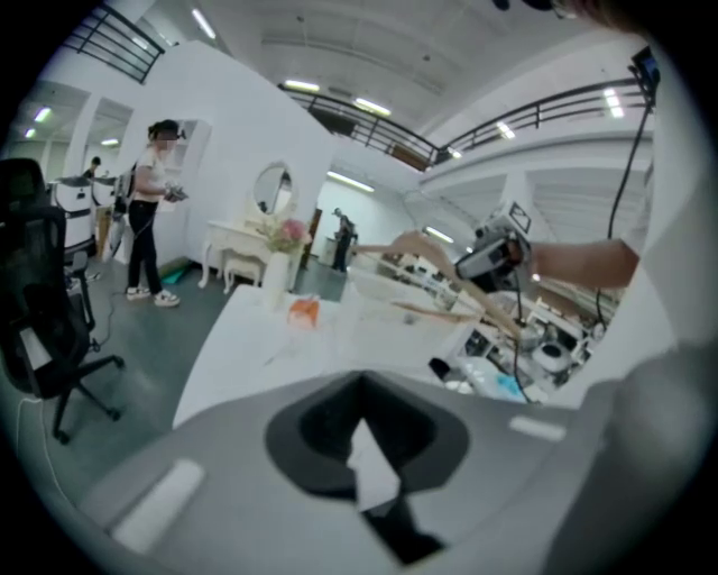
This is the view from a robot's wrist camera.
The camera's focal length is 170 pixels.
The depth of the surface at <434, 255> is 25 centimetres.
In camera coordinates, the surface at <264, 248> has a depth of 152 centimetres.
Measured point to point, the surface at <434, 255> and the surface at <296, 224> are 40 centimetres apart.
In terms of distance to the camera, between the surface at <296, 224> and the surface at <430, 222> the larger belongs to the surface at <430, 222>.
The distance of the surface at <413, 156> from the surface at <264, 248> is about 361 centimetres.
